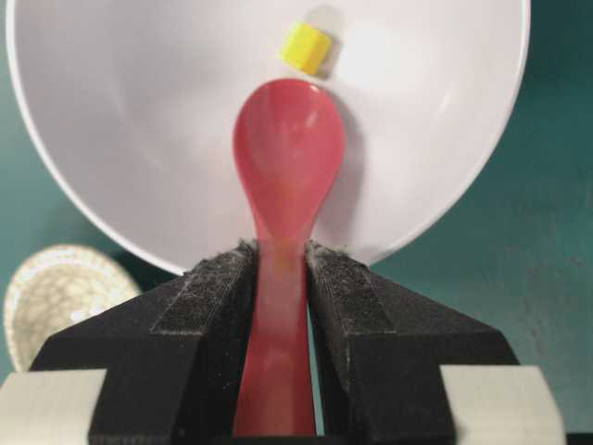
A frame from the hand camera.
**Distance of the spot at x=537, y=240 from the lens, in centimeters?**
22.6 centimeters

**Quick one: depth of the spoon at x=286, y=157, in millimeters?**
191 millimeters

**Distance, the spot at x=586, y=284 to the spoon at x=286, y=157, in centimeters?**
12.5 centimeters

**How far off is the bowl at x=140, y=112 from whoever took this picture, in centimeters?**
20.7 centimeters

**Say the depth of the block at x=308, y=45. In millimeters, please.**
199 millimeters

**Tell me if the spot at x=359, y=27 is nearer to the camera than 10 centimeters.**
Nope

